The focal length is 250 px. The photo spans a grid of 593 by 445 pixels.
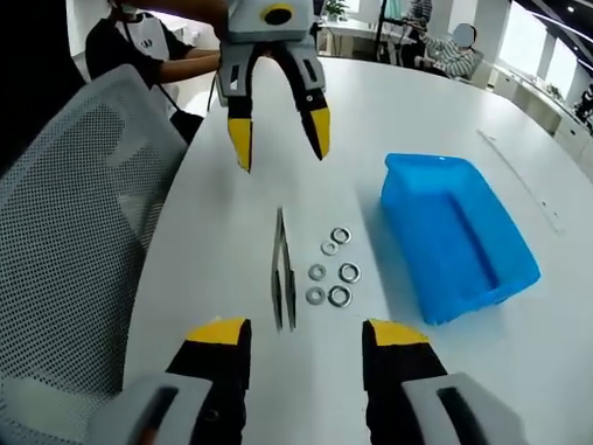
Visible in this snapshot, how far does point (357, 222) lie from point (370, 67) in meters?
0.657

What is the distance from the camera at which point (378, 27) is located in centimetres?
137.0

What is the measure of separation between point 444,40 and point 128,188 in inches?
105.91

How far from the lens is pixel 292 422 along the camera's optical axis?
127mm

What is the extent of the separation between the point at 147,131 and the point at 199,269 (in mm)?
204

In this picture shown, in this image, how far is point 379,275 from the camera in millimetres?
203

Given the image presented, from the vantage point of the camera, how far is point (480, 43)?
2334mm

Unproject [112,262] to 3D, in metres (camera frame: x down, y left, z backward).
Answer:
(0.042, 0.185, -0.195)

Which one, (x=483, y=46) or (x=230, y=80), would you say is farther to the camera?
(x=483, y=46)

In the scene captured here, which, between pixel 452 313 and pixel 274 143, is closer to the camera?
pixel 452 313

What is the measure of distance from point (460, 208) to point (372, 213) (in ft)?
0.385

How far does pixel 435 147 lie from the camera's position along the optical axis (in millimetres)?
345

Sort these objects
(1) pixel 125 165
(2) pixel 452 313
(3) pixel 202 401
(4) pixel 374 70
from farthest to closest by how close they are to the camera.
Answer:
1. (4) pixel 374 70
2. (1) pixel 125 165
3. (2) pixel 452 313
4. (3) pixel 202 401

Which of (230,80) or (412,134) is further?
(412,134)

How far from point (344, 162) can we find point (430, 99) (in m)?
0.404

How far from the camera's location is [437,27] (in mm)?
2662

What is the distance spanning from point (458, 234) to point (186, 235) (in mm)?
285

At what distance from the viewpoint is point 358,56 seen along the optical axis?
7.512 feet

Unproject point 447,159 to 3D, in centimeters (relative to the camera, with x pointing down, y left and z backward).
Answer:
(-7.1, -17.2, -23.7)

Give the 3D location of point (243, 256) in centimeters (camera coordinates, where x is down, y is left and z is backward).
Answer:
(3.0, 4.7, -21.4)

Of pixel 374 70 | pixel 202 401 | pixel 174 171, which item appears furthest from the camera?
pixel 374 70

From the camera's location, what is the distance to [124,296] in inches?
7.74

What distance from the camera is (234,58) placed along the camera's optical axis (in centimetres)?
18.7
